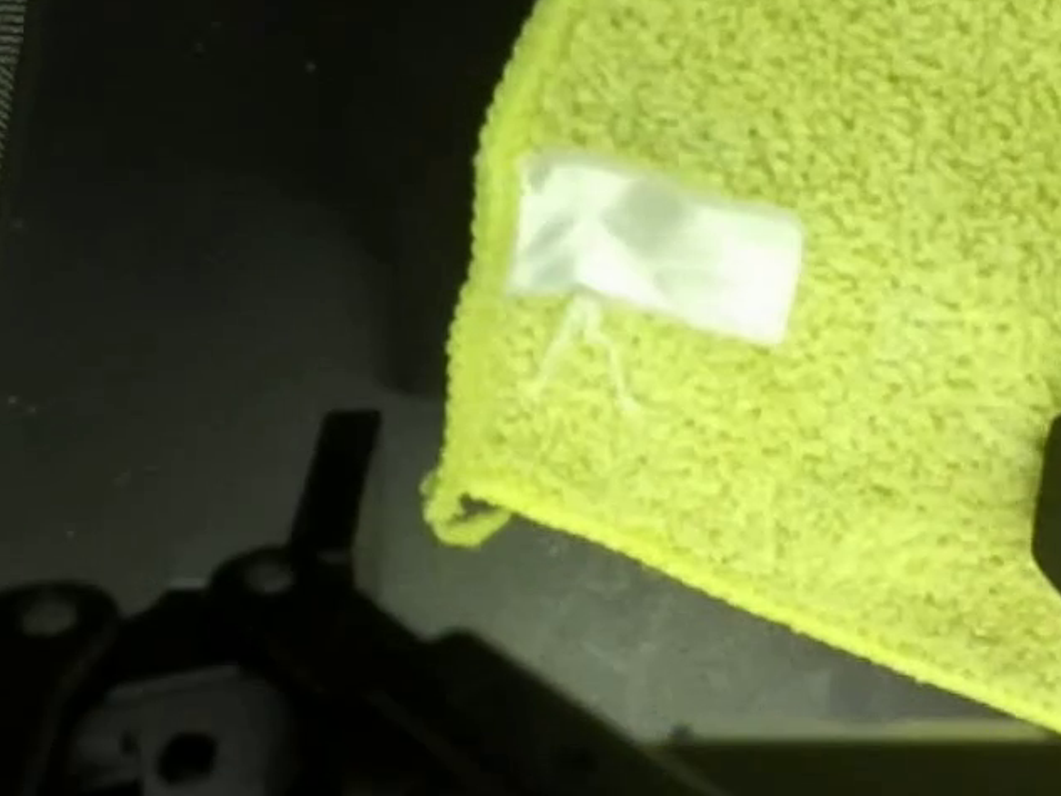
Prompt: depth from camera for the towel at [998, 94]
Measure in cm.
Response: 15.3 cm.

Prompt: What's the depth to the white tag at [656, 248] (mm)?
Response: 164 mm.

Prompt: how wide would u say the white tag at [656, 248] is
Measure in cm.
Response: 1.9 cm.

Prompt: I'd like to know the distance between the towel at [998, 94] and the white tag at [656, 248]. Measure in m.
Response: 0.047 m.

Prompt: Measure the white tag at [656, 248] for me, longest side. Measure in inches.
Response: 1.5 in.

